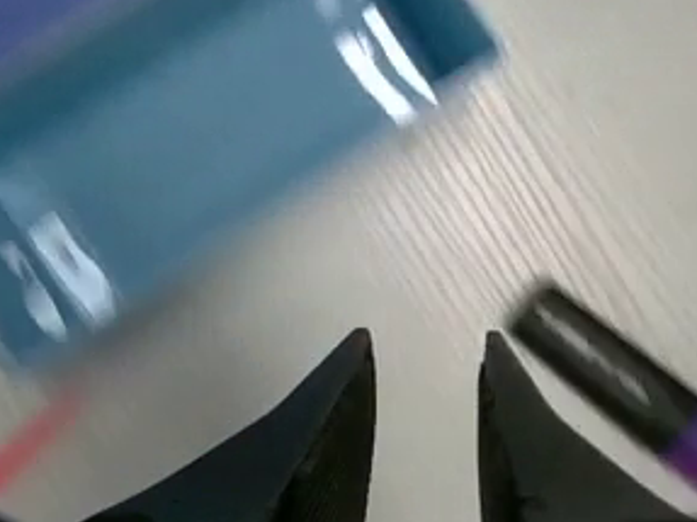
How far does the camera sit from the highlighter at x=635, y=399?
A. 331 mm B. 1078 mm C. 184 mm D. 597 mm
A.
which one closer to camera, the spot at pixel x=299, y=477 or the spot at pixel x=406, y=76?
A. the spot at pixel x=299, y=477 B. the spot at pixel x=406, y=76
A.
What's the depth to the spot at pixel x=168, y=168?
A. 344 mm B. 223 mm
A.
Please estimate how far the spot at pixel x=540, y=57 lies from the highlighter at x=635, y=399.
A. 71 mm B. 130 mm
B.
